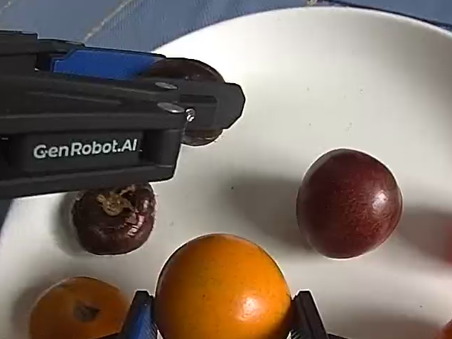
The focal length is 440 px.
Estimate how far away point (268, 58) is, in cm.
22.2
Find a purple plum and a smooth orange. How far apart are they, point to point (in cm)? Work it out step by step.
Purple plum: at (349, 203), depth ≈ 14.3 cm
Smooth orange: at (223, 300), depth ≈ 10.4 cm
Offset across the image ≈ 4.8 cm
Depth offset = 14.3 - 10.4 = 3.9 cm
Straight-line distance = √(offset across the image² + depth offset²) = √(4.8² + 3.9²) = 6.2 cm
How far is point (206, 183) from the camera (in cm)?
20.4
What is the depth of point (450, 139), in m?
0.182
